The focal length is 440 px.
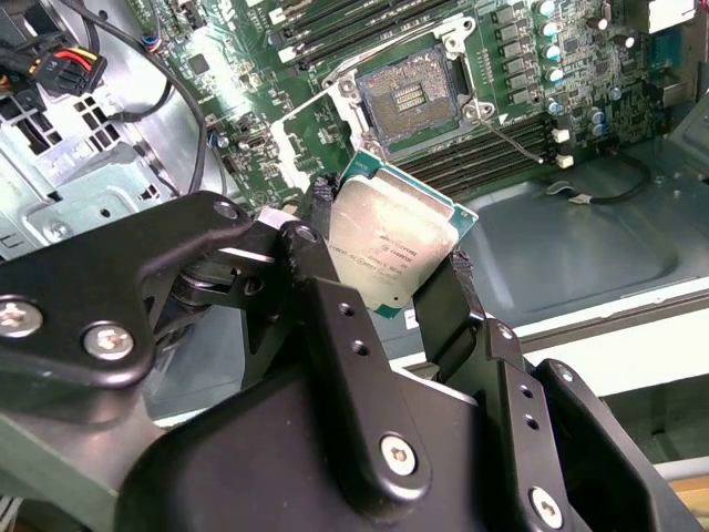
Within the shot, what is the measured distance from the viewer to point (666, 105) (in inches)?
10.68

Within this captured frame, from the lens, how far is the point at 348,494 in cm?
6.2

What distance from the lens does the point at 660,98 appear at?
272mm

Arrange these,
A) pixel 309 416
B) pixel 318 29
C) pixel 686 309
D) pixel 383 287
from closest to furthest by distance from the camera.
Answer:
pixel 309 416 → pixel 383 287 → pixel 686 309 → pixel 318 29

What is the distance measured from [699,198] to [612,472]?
0.22m

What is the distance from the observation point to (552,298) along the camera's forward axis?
23.8 cm

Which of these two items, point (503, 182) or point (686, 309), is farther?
point (503, 182)

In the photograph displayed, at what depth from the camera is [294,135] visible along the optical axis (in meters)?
0.31

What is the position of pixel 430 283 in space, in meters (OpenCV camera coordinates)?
(0.026, 0.007, 0.151)

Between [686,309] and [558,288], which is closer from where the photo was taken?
[686,309]

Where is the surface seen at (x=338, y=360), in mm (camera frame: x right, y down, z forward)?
(-3, 17, 75)

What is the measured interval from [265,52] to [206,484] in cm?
28.3

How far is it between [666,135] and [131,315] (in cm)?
34.6

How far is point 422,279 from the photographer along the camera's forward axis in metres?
0.15

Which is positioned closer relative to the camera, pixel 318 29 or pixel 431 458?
pixel 431 458

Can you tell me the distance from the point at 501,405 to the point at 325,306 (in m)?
0.04

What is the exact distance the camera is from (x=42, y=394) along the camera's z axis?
0.188 feet

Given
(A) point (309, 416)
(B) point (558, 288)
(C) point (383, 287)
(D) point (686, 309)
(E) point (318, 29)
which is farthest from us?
(E) point (318, 29)

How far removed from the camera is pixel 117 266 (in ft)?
0.25

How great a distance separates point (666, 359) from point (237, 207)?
23.1cm

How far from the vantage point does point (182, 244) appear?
0.09 metres

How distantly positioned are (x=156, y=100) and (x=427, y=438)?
31.8cm

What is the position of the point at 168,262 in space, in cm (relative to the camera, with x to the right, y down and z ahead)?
(-3.6, 0.0, 8.5)
